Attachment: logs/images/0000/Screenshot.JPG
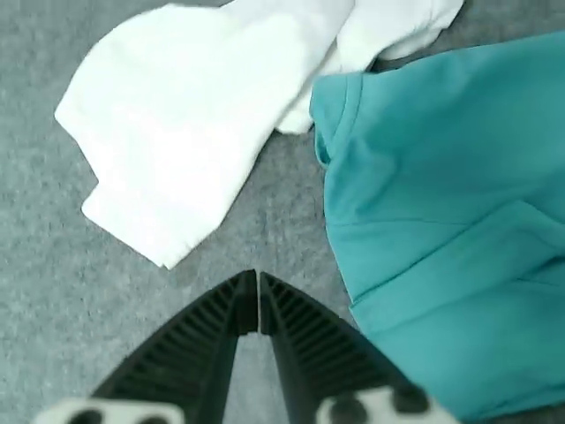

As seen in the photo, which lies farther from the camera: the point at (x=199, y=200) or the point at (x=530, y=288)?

It would be the point at (x=199, y=200).

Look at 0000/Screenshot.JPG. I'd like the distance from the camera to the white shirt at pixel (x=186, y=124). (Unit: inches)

I'd say 10.3 inches.

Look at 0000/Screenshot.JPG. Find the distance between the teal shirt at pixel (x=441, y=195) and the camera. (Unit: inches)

The camera is 9.4 inches from the teal shirt at pixel (x=441, y=195).

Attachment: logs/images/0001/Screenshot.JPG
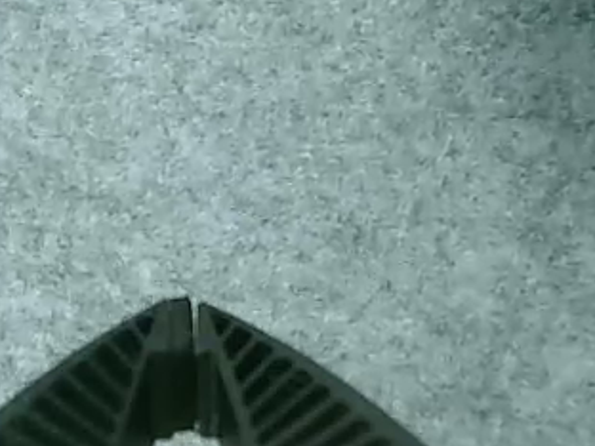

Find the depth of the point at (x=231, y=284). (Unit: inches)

Close to 9.8 inches.

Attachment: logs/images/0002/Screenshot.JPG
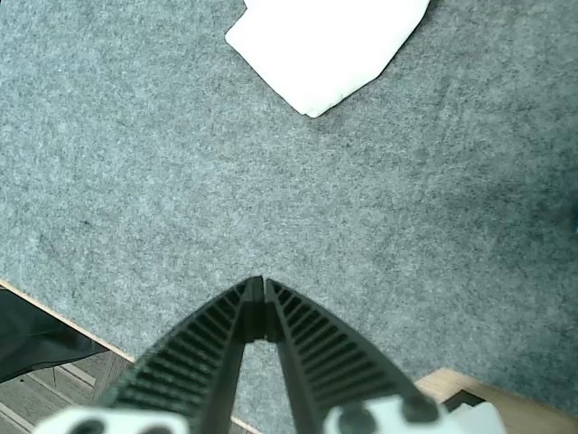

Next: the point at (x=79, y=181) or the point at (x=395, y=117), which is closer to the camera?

The closer one is the point at (x=395, y=117).

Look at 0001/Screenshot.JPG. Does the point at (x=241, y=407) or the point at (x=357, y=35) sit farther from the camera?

The point at (x=357, y=35) is more distant.

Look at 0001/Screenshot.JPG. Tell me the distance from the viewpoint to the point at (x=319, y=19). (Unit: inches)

Estimated at 9.0 inches.

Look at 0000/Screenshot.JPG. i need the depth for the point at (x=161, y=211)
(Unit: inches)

About 10.9 inches from the camera.

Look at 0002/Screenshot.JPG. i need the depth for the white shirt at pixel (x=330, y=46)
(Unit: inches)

It's roughly 9.9 inches from the lens.

